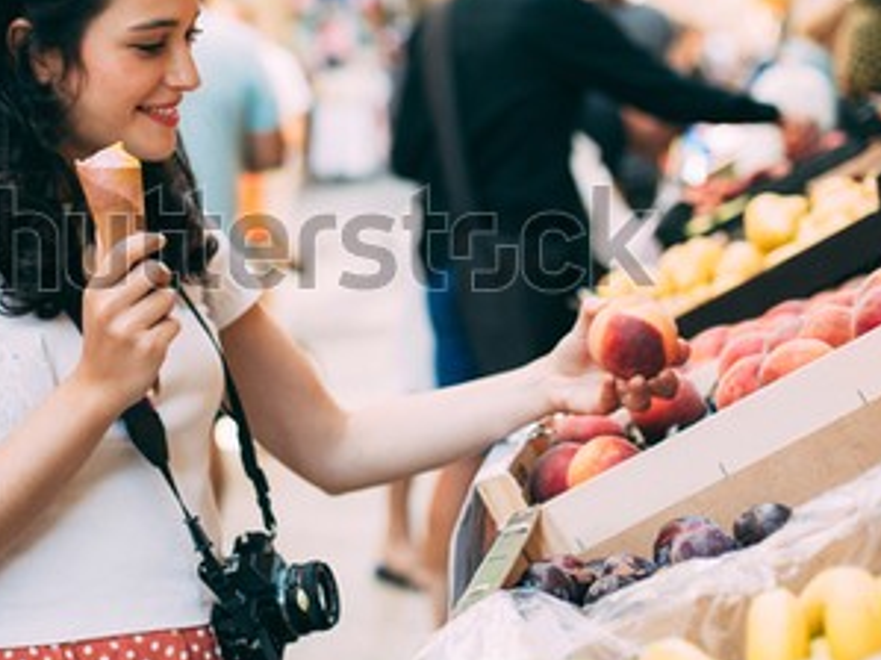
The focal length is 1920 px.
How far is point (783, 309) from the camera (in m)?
3.639
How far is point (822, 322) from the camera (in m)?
3.148
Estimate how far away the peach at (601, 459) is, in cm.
284.8
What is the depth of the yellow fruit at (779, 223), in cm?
453.1
